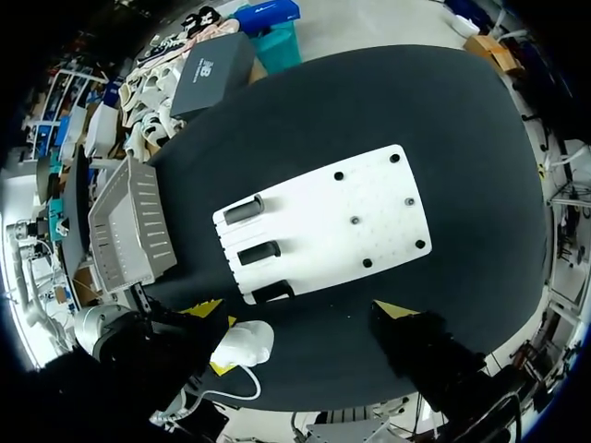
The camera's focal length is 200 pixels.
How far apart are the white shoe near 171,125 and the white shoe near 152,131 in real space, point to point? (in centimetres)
7.9 centimetres

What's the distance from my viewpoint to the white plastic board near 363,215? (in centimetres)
24.4 centimetres

